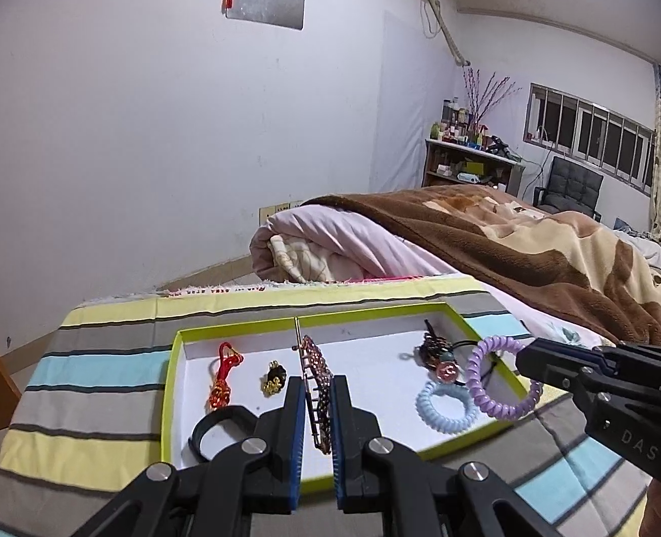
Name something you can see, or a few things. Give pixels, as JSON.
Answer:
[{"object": "thin metal prong", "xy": [314, 376]}]

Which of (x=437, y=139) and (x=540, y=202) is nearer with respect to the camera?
(x=540, y=202)

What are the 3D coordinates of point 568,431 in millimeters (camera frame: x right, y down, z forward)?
(229, 143, 197)

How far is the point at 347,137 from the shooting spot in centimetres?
161.6

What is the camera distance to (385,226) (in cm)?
64.0

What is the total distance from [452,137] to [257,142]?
5.536 feet

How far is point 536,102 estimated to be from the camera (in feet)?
6.14

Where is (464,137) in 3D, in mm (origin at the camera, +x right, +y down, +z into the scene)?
(1097, -1101, 2226)

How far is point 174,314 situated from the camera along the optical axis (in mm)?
317

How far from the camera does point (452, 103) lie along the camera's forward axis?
2.23 m

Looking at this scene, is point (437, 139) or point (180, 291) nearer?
point (180, 291)

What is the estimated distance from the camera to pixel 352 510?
0.06m

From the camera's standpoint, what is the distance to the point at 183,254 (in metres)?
1.18

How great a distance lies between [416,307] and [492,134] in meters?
2.56

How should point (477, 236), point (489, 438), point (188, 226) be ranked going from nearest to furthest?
point (489, 438) → point (477, 236) → point (188, 226)

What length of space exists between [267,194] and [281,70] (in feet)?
1.96

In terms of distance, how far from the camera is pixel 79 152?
28.77 inches

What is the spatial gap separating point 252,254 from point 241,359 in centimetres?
50.3
